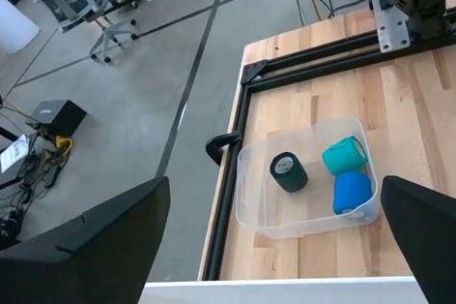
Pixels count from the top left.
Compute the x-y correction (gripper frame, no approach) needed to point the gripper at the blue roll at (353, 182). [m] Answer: 0.133 meters to the right and 0.156 meters down
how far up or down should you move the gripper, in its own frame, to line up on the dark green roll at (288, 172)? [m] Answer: 0.161 meters down
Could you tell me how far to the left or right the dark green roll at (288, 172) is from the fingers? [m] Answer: 0.048 meters to the right
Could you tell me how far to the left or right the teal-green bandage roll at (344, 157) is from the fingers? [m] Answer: 0.127 meters to the right
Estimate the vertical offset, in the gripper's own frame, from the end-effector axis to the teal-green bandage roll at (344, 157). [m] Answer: 0.133 meters down
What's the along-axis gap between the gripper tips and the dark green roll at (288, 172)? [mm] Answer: 324 millimeters
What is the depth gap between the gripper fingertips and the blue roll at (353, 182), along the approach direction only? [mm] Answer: 286 millimeters
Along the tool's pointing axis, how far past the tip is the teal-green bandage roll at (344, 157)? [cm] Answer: 31.8 centimeters
